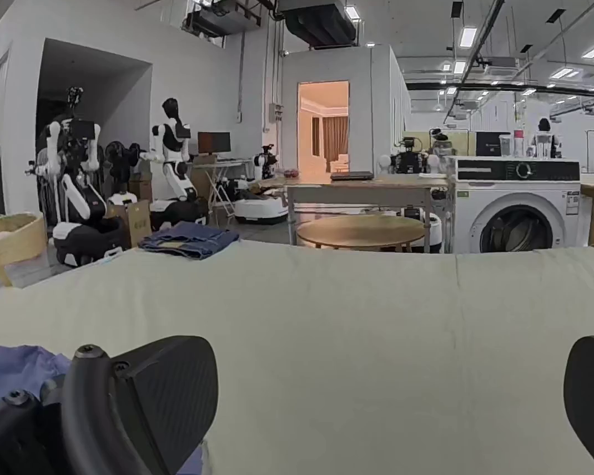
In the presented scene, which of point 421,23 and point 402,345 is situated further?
point 421,23

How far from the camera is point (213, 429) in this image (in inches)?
12.72

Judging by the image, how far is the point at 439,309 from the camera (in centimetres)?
54.5

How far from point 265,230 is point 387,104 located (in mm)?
3783

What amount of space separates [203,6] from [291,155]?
3.498 meters

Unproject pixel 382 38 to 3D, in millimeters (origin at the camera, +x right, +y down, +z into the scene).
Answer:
(2141, -5561, 7408)

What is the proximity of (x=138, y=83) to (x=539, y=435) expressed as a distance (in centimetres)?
570.2

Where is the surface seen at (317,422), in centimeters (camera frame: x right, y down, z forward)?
(1.0, 21.2, 33.0)

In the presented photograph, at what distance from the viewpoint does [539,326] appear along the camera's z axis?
1.361 feet

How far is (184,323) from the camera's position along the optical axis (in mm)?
560

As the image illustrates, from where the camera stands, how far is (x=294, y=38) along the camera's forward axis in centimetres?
625.0

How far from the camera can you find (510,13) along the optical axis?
570.4 cm

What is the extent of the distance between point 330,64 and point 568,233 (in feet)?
19.704

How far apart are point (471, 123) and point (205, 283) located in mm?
7939

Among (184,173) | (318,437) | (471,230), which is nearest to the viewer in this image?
(318,437)

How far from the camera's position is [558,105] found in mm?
5341

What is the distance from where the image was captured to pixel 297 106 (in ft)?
20.669

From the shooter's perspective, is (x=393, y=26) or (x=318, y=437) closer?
(x=318, y=437)

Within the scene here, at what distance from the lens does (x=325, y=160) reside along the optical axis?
681.2cm

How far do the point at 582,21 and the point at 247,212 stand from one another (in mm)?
8495

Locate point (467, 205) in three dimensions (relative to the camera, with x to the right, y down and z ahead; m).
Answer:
(0.703, -0.123, 1.177)

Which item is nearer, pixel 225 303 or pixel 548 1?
pixel 225 303

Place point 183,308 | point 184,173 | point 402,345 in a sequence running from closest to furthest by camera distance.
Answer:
point 402,345
point 183,308
point 184,173
